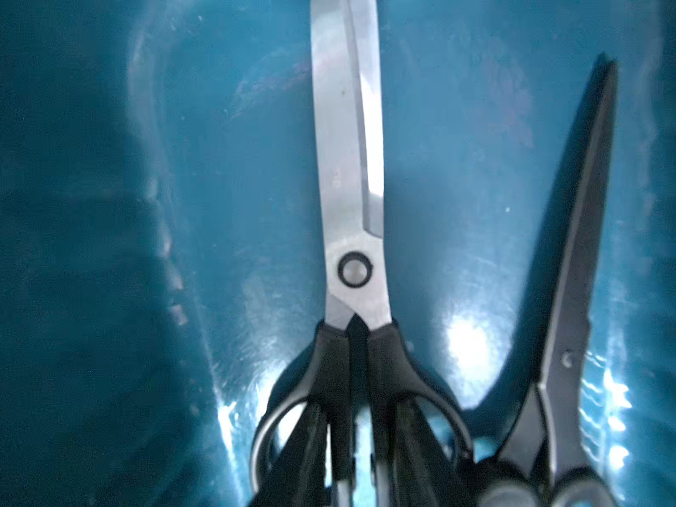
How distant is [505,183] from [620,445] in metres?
0.10

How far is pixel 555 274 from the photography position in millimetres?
97

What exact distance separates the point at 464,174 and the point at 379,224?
34mm

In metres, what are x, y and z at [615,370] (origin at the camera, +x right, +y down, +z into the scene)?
(0.099, 0.039, 0.100)

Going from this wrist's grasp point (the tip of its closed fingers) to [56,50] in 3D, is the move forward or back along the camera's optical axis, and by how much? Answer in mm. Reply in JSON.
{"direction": "back", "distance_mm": 22}

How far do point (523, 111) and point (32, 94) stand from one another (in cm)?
13.8

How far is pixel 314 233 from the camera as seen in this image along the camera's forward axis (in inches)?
3.88

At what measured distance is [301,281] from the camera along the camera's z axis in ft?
0.33

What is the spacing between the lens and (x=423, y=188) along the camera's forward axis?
0.10 meters

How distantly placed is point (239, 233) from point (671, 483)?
0.17 metres

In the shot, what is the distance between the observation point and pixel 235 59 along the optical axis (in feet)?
0.29

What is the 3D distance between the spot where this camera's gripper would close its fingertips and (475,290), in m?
0.06

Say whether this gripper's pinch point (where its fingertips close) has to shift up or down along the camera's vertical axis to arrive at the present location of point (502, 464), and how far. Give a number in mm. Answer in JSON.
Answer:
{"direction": "down", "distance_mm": 18}

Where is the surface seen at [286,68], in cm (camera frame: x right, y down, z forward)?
(-1.6, -5.4, 8.8)

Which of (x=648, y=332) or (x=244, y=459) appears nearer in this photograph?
(x=648, y=332)

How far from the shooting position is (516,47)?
86 mm

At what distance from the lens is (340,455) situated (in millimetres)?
87

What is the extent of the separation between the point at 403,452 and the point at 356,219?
0.196ft

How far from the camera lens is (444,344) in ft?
0.35

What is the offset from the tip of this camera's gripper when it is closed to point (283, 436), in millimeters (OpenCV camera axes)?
(-21, 9, 3)

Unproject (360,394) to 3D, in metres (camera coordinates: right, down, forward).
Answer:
(0.007, 0.043, 0.093)

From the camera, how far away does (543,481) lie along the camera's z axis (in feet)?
0.33

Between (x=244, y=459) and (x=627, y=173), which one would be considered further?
(x=244, y=459)
